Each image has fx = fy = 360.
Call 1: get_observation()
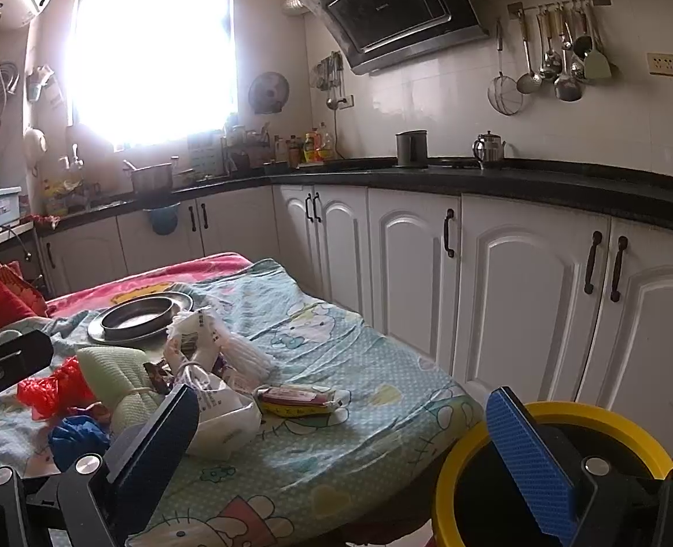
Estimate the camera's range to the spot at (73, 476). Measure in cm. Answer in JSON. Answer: {"value_cm": 5.5}
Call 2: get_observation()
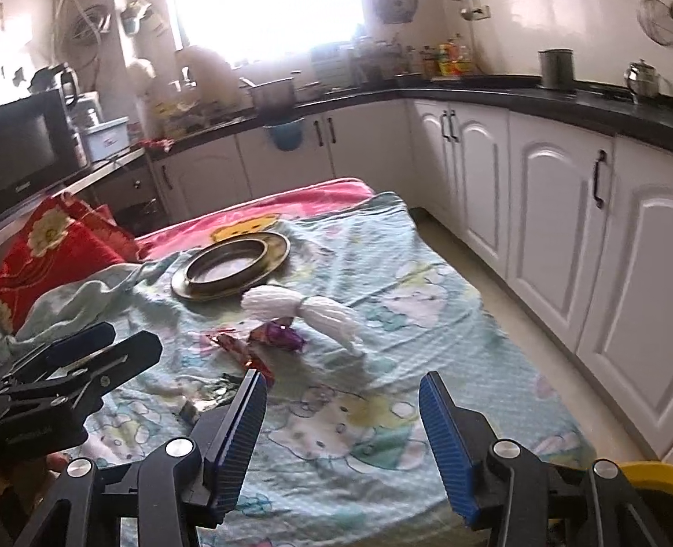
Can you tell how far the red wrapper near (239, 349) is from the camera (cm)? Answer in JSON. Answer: {"value_cm": 36.2}
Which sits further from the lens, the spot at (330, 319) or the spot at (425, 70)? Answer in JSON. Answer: {"value": "spot at (425, 70)"}
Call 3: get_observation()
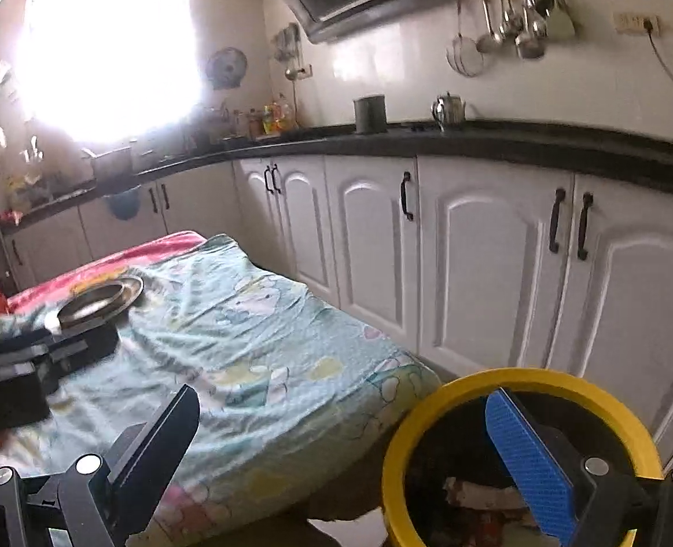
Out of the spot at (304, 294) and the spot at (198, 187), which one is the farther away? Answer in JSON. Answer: {"value": "spot at (198, 187)"}
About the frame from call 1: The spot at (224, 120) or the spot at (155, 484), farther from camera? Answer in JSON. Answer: {"value": "spot at (224, 120)"}
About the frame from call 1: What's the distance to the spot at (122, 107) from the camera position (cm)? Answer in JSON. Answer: {"value_cm": 178.8}
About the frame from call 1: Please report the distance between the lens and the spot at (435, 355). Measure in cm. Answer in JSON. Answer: {"value_cm": 106.2}
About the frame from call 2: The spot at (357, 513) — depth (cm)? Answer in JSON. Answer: {"value_cm": 20.1}
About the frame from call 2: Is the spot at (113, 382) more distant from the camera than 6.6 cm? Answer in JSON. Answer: {"value": true}
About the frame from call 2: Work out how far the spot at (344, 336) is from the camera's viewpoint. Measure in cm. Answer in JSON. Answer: {"value_cm": 31.4}
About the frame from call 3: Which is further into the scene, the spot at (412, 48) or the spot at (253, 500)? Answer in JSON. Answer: {"value": "spot at (412, 48)"}
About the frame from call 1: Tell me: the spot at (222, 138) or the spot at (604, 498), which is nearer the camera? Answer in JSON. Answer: {"value": "spot at (604, 498)"}
